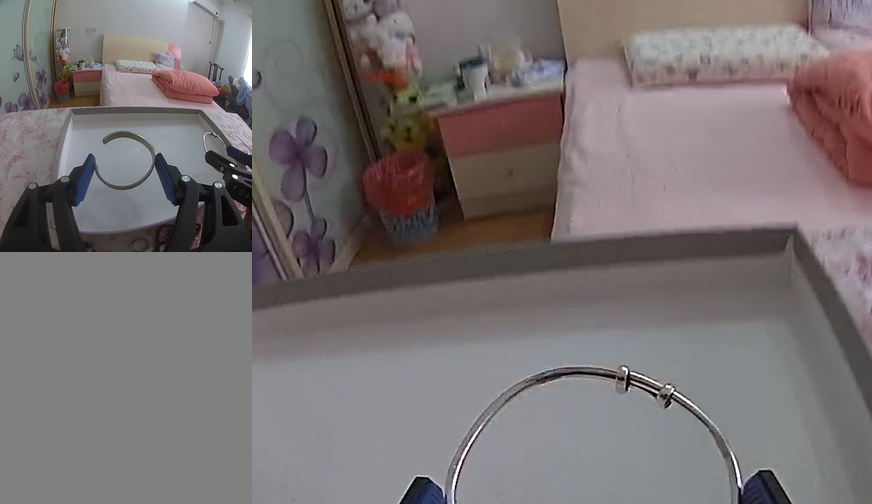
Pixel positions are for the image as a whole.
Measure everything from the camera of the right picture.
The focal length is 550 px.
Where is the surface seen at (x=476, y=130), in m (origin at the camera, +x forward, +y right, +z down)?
(1.871, -0.298, -0.429)

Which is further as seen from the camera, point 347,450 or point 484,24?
point 484,24

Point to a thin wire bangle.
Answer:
(721,440)

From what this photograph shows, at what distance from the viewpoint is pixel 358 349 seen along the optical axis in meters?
0.252

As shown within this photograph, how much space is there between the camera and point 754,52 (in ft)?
5.081

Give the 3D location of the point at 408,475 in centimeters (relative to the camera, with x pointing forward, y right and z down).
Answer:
(18.3, -5.8, 8.0)

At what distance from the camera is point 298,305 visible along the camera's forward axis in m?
0.270

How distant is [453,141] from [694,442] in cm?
183.1

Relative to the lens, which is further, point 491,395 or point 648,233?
point 648,233

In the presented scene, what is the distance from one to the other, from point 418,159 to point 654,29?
0.992m

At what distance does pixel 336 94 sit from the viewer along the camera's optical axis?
1.970 meters

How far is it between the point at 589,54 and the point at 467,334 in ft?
6.231

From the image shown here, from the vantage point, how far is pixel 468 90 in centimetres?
187.8

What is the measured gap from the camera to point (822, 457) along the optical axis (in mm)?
159

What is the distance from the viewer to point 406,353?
0.798 ft

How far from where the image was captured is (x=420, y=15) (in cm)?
199.0

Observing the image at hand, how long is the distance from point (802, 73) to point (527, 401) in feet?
4.262
